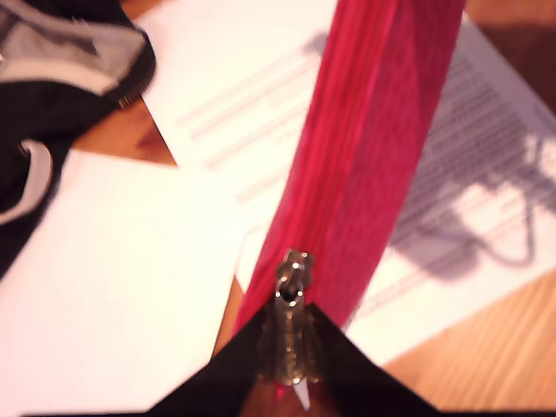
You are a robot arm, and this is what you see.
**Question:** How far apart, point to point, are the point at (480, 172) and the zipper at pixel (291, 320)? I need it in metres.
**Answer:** Around 0.206 metres, point to point.

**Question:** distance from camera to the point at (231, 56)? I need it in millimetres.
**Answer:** Approximately 334 millimetres.

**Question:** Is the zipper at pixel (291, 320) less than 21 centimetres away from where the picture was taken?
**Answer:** yes

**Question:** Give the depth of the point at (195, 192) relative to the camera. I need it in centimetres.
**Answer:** About 30.7 centimetres from the camera.

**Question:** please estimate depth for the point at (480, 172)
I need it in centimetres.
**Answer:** It's about 27.6 centimetres away.

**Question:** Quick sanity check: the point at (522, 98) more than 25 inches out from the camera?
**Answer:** no

